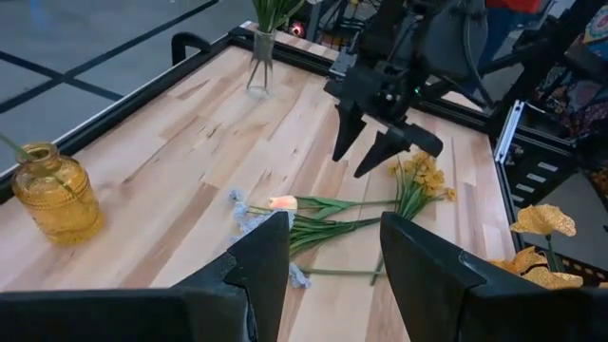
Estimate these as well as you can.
Question: Would the gripper still be short of the peach tulip bud near 286,202 after advancing 40 centimetres in the direction it points? (yes/no)
Answer: no

Question: Looking at the image, how far left or right of the fingertips is the peach tulip bud near 286,202, in centimeters? Just the number. Positive means right.
Answer: -4.3

